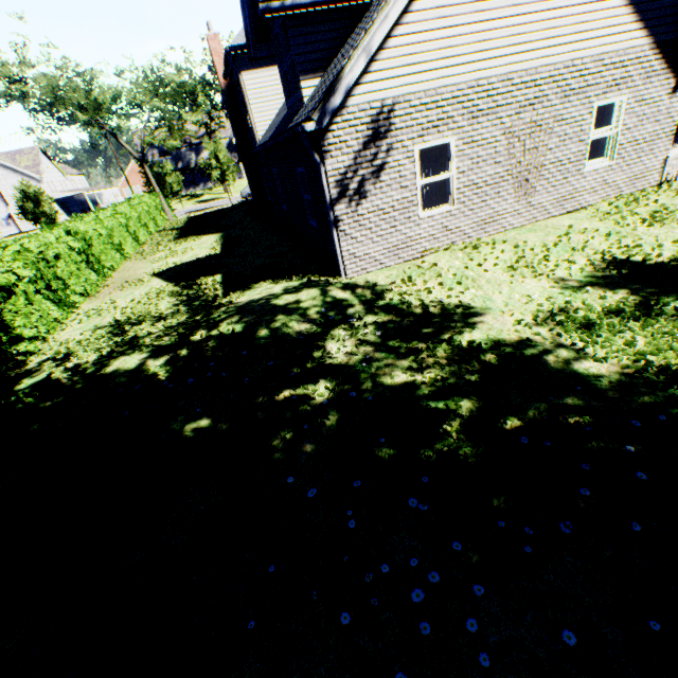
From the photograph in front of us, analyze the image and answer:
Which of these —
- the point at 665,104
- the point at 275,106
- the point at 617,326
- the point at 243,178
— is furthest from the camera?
the point at 243,178

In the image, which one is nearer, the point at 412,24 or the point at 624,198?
the point at 412,24

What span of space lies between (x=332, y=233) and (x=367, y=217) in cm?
90

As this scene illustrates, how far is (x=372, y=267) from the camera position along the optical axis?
8.52 metres

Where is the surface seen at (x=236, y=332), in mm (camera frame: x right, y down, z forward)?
(-2007, -135, 6656)

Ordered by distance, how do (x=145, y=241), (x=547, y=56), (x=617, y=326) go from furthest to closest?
(x=145, y=241) → (x=547, y=56) → (x=617, y=326)

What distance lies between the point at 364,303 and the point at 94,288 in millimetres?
11771

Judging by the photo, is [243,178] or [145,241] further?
[243,178]

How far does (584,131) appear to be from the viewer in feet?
28.6

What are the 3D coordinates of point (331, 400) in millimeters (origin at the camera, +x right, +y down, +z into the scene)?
(-110, 861, 4707)

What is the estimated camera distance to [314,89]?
778 centimetres

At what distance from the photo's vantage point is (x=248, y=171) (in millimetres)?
19109

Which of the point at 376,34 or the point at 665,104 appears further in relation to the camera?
the point at 665,104

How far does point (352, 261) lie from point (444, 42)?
470cm

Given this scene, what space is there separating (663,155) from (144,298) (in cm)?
1615

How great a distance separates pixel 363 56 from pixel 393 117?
4.21 ft

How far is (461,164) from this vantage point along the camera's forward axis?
808cm

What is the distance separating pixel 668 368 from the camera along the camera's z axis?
395cm

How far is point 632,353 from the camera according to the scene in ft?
14.2

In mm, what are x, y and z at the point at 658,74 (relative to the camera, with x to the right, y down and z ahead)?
(8156, -6749, 8656)

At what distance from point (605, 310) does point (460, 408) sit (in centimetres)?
310

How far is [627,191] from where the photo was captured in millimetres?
9969

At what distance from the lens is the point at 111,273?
15.0 metres
